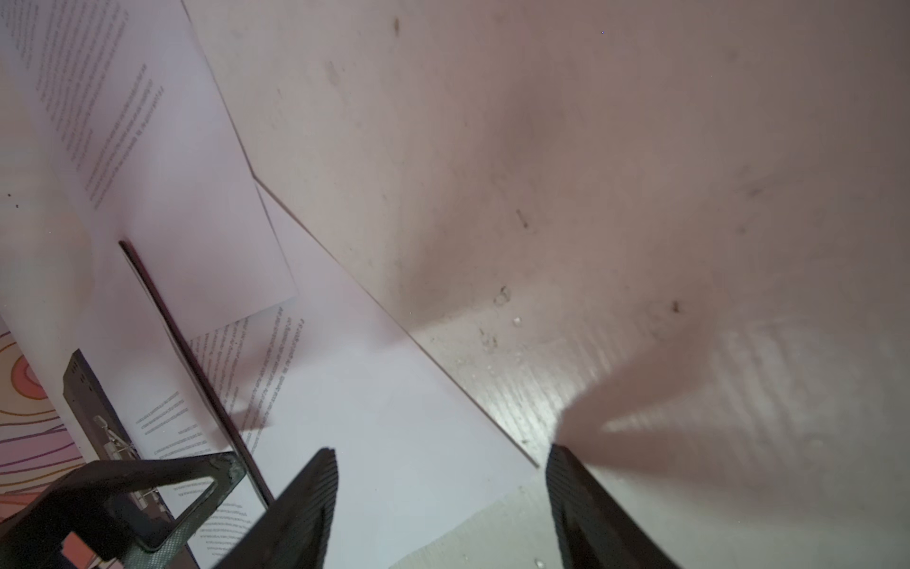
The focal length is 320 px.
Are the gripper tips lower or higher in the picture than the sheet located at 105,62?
lower
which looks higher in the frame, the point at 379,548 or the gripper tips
the gripper tips
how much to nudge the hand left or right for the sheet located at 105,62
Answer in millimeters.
left by 166 mm
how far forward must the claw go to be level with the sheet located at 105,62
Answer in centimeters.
13.2 cm
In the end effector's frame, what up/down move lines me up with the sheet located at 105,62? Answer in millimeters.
up by 109 mm
